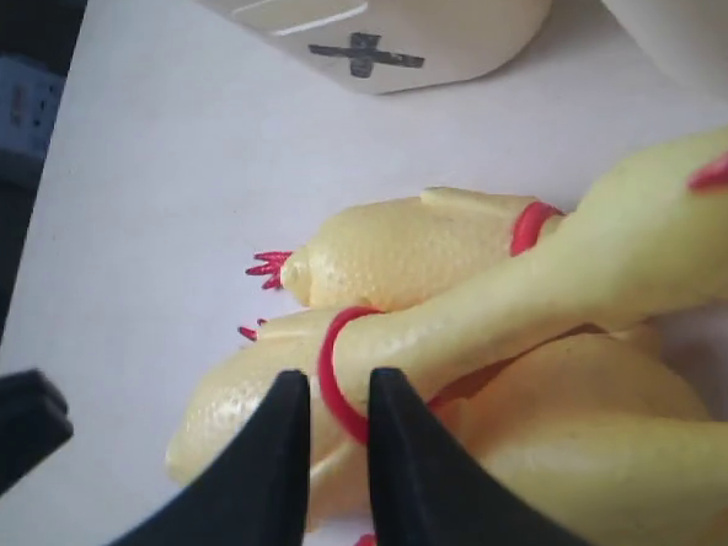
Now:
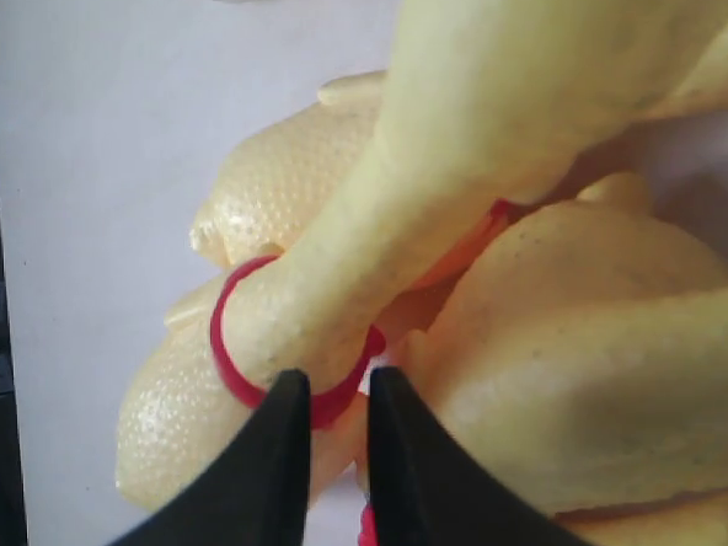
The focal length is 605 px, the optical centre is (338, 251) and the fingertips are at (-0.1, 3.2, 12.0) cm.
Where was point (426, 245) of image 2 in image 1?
[529, 338]
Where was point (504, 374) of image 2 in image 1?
[542, 446]
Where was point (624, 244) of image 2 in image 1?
[644, 375]
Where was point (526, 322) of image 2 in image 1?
[565, 412]
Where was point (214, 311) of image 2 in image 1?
[326, 338]
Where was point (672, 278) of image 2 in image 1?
[670, 408]
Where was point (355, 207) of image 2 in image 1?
[492, 297]
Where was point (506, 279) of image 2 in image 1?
[550, 378]
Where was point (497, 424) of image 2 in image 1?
[528, 483]
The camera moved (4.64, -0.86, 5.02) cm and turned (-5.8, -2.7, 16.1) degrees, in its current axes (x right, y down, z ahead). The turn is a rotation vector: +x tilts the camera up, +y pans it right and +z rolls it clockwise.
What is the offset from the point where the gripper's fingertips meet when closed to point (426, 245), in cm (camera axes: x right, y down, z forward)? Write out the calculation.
Match in image 1: (529, 338)
Lens distortion: small
Corrected for the turn = (529, 338) rotated by (5.8, 2.7, -16.1) degrees = (568, 217)
Parallax in x = 568 - 426 = 142 px
Pixels from centre = 568 - 338 = 230 px
Depth = (focal length · move right - pixels from centre · move ahead) / parallax = (605 · 4.64 - 230 · 5.02) / 142 = (2807.2 - 1154.6) / 142 = 1652.6 / 142 = 11.6 cm
Right of the camera = (x - centre x) · depth / focal length = (426 - 338) · 11.6 / 605 = 1.7 cm
Down from the camera = (y - centre y) · depth / focal length = (245 - 251) · 11.6 / 605 = -0.1 cm
From the fingertips = (right, down, depth) - fingertips = (1.7, -0.1, 11.6) - (-0.1, 3.2, 12.0) = (1.8, -3.3, -0.4) cm
Between the fingers? no
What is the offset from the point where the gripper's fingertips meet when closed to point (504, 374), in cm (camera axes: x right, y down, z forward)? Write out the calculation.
Match in image 1: (542, 446)
Lens distortion: small
Corrected for the turn = (542, 446) rotated by (5.8, 2.7, -16.1) degrees = (607, 317)
Parallax in x = 607 - 504 = 103 px
Pixels from centre = 607 - 338 = 269 px
Depth = (focal length · move right - pixels from centre · move ahead) / parallax = (605 · 4.64 - 269 · 5.02) / 103 = (2807.2 - 1350.38) / 103 = 1456.82 / 103 = 14.1 cm
Right of the camera = (x - centre x) · depth / focal length = (504 - 338) · 14.1 / 605 = 3.9 cm
Down from the camera = (y - centre y) · depth / focal length = (374 - 251) · 14.1 / 605 = 2.9 cm
From the fingertips = (right, down, depth) - fingertips = (3.9, 2.9, 14.1) - (-0.1, 3.2, 12.0) = (4.0, -0.3, 2.1) cm
Between the fingers? no
